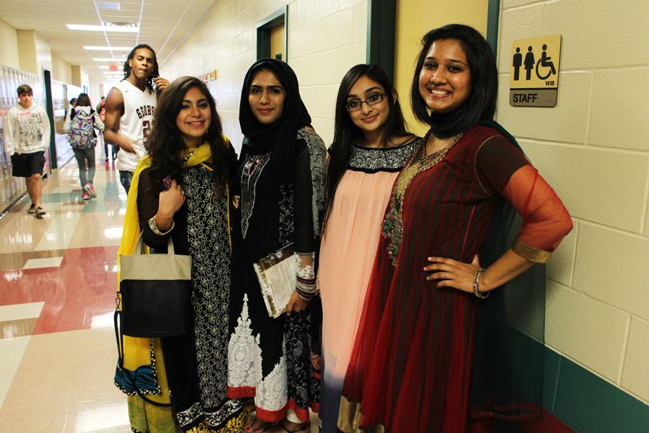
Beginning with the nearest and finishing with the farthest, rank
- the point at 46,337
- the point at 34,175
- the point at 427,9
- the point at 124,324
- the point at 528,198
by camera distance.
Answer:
the point at 528,198
the point at 124,324
the point at 427,9
the point at 46,337
the point at 34,175

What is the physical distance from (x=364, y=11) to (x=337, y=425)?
2.29 metres

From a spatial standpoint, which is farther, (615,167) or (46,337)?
(46,337)

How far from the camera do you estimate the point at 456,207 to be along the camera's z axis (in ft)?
4.52

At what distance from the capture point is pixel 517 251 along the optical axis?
4.13 feet

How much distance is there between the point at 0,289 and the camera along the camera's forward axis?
4.02 m

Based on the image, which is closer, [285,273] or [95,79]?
[285,273]

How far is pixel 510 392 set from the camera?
137 centimetres

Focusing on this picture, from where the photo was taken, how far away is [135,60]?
10.4ft

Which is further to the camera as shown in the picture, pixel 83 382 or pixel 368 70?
pixel 83 382

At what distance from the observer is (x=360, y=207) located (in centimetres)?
174

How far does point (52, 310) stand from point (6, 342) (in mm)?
501

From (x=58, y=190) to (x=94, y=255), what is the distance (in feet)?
14.6

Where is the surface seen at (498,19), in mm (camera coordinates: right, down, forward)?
(588, -666, 1693)

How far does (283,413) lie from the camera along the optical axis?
215 cm

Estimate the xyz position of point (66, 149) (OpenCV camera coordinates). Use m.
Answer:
(-7.01, -1.81, 13.62)

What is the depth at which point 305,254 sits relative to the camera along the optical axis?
193 centimetres

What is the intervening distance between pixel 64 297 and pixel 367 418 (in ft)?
10.1

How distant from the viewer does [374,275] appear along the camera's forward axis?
5.42ft

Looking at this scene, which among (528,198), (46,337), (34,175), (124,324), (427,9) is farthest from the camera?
(34,175)

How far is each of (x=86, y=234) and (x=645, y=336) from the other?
18.7ft

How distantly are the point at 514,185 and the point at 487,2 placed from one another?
112 centimetres

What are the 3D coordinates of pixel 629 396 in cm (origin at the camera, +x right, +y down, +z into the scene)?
(77, 45, 126)
